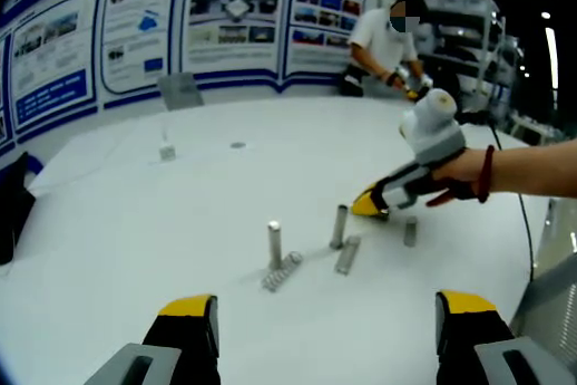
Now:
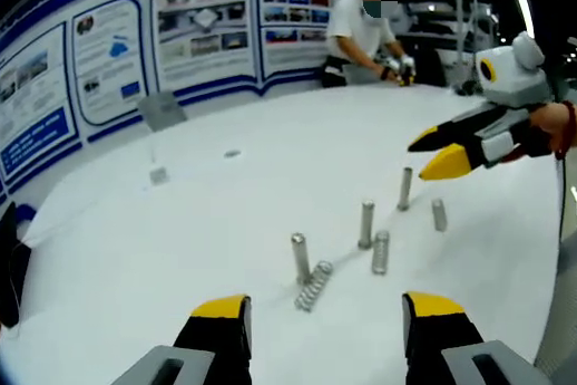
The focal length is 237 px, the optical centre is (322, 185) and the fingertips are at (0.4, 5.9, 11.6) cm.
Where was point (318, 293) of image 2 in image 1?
[284, 278]
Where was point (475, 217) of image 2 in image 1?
[444, 239]
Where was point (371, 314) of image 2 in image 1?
[333, 307]
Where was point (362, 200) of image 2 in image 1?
[340, 204]
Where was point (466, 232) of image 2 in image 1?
[433, 251]
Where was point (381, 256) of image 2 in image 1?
[348, 258]
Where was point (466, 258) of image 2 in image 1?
[428, 273]
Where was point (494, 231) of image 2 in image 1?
[460, 255]
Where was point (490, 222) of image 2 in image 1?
[458, 247]
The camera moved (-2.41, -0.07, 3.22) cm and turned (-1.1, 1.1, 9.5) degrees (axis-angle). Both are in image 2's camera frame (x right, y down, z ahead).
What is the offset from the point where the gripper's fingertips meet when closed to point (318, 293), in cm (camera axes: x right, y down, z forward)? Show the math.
Same point in image 1: (284, 278)
Lens distortion: small
With the camera's turn undone = (284, 278) rotated by (1.1, -1.1, -9.5) degrees = (295, 278)
Shift in x = 295 − 318 = -23 px
Pixels from centre = 295 − 322 = -27 px
Depth = (focal length × move right − pixels from centre × move ahead) / shift = (237 × (-2.41) − (-27) × 3.22) / (-23) = (-571.17 − (-86.94)) / (-23) = -484.23 / (-23) = 21.1 cm
Right of the camera ≈ -0.5 cm
Down from the camera ≈ 10.4 cm
Offset = (right, down, depth) − fingertips = (-0.5, 10.4, 21.1) − (0.4, 5.9, 11.6) = (-0.9, 4.5, 9.5) cm
Would closing now pinch that exact spot? no
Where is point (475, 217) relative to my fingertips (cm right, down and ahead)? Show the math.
Same point in image 1: (444, 239)
Lens distortion: too large to triangulate
Depth by eye ≈ 27.6 cm
Right of the camera ≈ 21.0 cm
Down from the camera ≈ 4.4 cm
Offset = (right, down, depth) − fingertips = (21.0, 4.4, 27.6) − (0.4, 5.9, 11.6) = (20.6, -1.5, 16.0) cm
Would closing now pinch that exact spot? no
